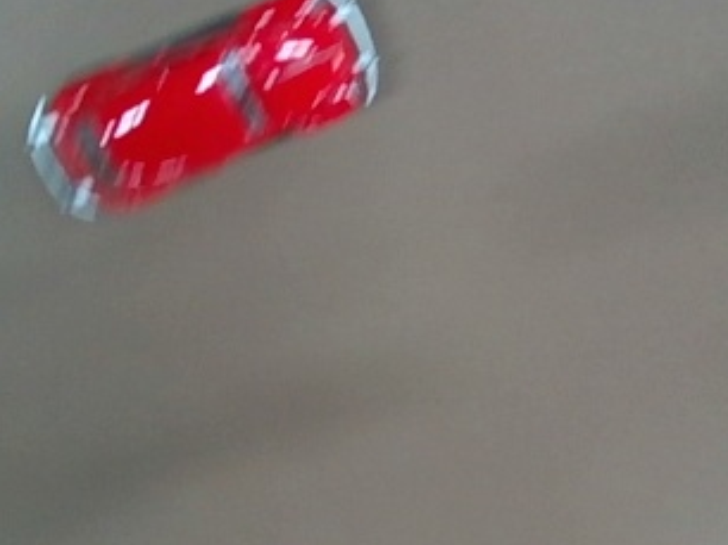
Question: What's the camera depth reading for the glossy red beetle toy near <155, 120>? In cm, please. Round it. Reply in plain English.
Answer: The glossy red beetle toy near <155, 120> lies at roughly 30 cm from the camera.

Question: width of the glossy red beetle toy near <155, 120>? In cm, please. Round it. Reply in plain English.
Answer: The real width of the glossy red beetle toy near <155, 120> is roughly 4 cm.

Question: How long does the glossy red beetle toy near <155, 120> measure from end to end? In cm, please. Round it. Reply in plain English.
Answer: The longest visible dimension of the glossy red beetle toy near <155, 120> is 12 cm.

